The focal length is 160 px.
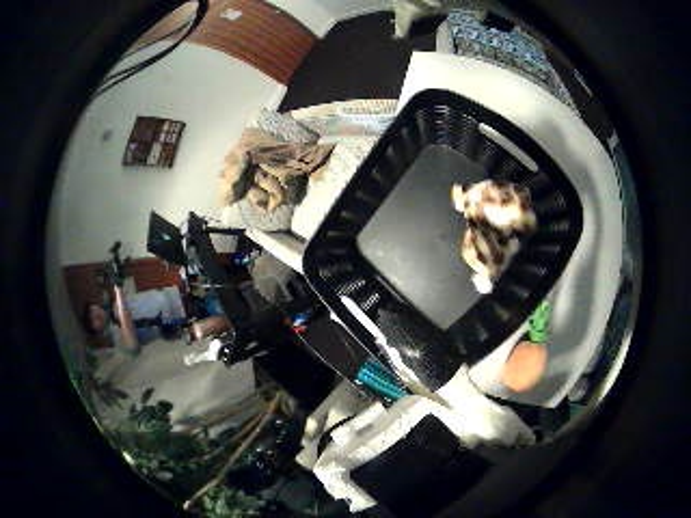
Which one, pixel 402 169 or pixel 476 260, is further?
pixel 402 169

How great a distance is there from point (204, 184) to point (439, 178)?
228.9 cm

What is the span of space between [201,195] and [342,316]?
2.251m

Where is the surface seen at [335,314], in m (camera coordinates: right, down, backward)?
(-0.010, 0.087, -0.232)

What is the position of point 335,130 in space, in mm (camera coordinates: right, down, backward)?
(-35, -641, -708)

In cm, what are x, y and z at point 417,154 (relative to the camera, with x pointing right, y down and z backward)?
(14.9, -20.0, -27.2)

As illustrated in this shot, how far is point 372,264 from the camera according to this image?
34.0 cm

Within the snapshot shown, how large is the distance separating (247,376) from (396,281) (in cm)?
230.9

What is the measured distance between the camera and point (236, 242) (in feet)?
6.894

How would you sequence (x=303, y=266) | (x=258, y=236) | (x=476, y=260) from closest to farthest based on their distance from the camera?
(x=476, y=260) → (x=303, y=266) → (x=258, y=236)

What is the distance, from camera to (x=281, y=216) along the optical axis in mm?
869

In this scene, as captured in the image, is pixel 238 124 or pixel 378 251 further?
pixel 238 124

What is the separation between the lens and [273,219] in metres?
0.842

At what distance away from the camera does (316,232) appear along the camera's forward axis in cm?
23.9

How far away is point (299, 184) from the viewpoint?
2.731 ft

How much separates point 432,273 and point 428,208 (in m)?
0.122

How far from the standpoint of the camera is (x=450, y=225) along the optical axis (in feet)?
0.854

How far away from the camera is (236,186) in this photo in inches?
23.15

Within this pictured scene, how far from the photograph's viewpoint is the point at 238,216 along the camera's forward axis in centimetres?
72.5

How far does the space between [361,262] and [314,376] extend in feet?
4.494

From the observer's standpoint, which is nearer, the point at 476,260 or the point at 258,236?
the point at 476,260

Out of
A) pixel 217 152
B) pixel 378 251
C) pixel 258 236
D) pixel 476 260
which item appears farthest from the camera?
pixel 217 152

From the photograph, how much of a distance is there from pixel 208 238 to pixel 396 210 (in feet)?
3.563
